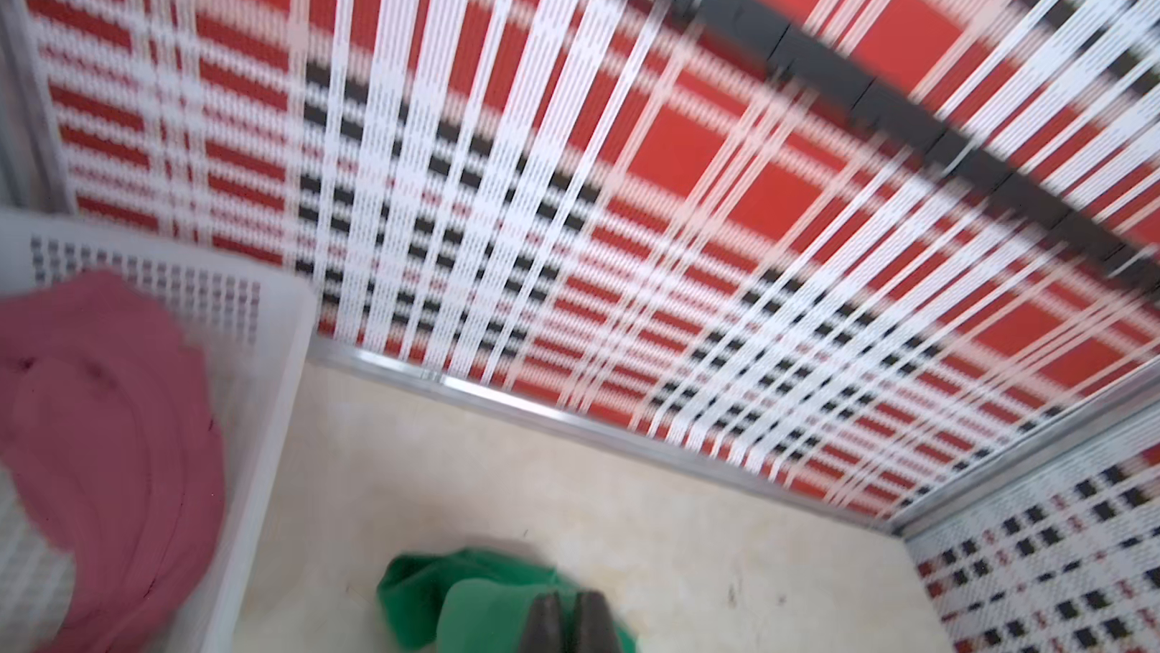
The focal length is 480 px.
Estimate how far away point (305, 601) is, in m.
0.392
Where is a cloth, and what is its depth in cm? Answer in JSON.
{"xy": [62, 376], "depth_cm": 35.1}
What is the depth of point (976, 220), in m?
0.482
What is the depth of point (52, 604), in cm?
32.7
